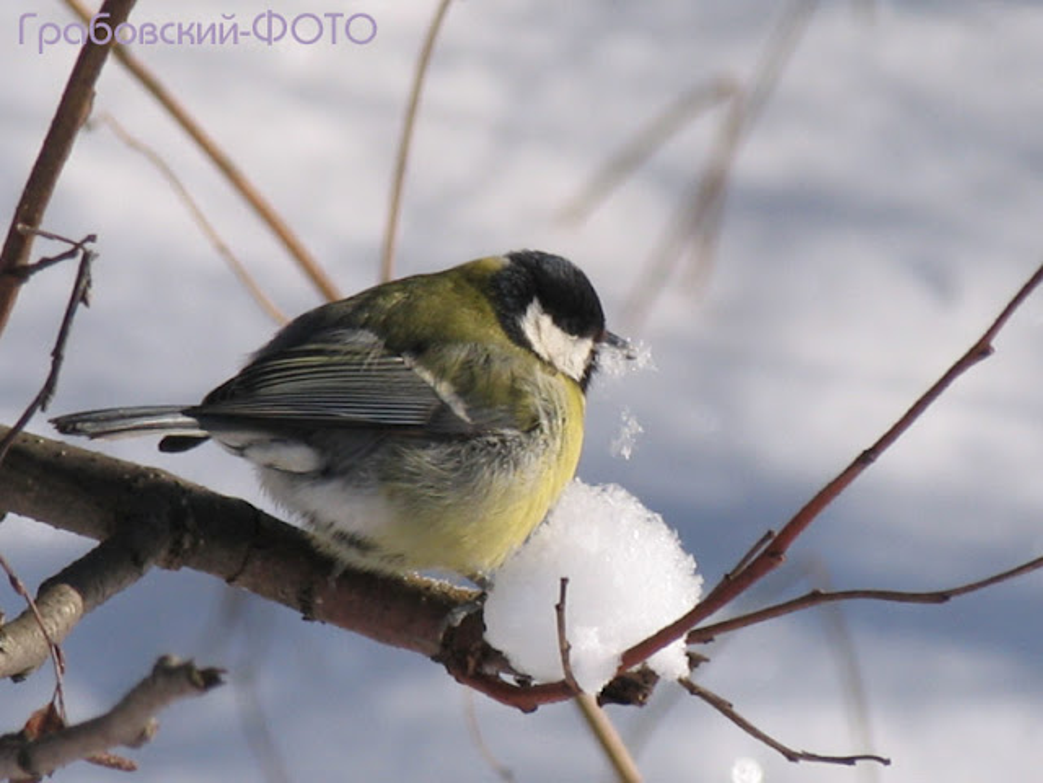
In the real world, how wide is the great tit bird? A rough figure will do.
Answer:
Close to 3 inches.
In the real world, how wide is the clump of snow at (598, 589)? A rough figure will do.
Answer:
Close to 2 inches.
Give me the depth of the bare twig at (770, 739). A rough figure will do.
Answer:
The camera is 15 inches from the bare twig at (770, 739).
So how long's the great tit bird? A rough figure will do.
Answer:
I'd guess 5 inches.
